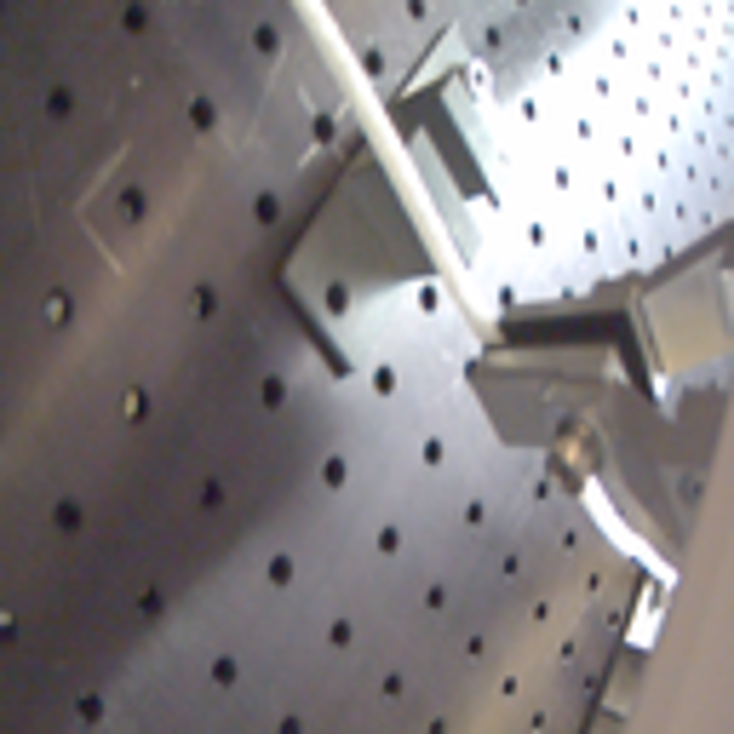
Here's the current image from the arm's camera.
The z-distance from the camera to the spot at (513, 645) is 0.205 m.
From the look of it, the spot at (455, 369) is 0.187 m from the camera.
The distance between the lens and the spot at (616, 243) is 0.242 m.
Taking depth into account, the spot at (427, 685) and the spot at (88, 593) are 0.107 m apart.
The camera's distance to the spot at (88, 593) comes out to 0.124 m.
Measured from the camera, the spot at (421, 518) is 0.179 m away.
